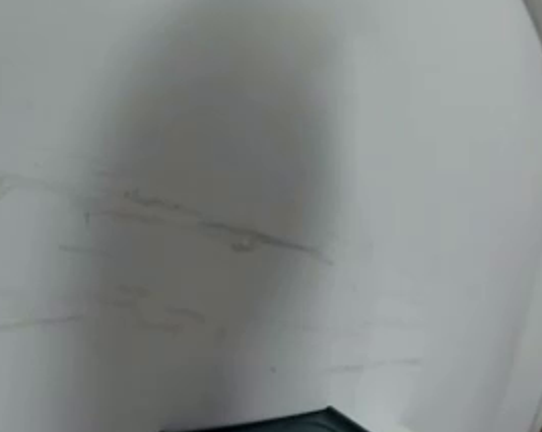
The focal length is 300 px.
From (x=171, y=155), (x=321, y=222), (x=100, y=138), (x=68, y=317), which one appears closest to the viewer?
(x=68, y=317)

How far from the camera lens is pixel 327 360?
1.215ft

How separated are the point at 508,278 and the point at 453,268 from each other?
422 mm

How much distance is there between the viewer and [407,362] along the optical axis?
472 mm

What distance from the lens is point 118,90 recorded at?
0.264 metres

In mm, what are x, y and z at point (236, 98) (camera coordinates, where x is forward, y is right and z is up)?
(319, -35, 116)

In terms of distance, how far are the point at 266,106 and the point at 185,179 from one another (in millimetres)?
115

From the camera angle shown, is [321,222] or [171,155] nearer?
[171,155]

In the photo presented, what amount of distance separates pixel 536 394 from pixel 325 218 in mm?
1377

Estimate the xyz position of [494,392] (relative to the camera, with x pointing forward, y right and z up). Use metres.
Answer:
(0.809, 0.832, -0.603)

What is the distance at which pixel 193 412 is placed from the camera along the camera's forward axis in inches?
10.74

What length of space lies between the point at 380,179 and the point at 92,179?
1.120 ft

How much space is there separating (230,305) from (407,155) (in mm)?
345

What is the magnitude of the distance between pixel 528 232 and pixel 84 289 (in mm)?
1202

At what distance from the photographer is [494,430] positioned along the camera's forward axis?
0.894 meters

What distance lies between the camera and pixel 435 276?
511mm

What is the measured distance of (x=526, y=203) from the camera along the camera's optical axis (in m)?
0.830

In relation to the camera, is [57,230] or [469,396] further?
[469,396]

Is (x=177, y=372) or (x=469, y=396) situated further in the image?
(x=469, y=396)

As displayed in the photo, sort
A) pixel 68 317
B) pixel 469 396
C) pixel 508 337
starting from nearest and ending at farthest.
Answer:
1. pixel 68 317
2. pixel 469 396
3. pixel 508 337

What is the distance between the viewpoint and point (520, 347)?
95.6 centimetres

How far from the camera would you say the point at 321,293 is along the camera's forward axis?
1.205ft

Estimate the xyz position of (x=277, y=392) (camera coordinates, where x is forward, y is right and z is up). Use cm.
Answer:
(32.6, 0.2, -20.9)
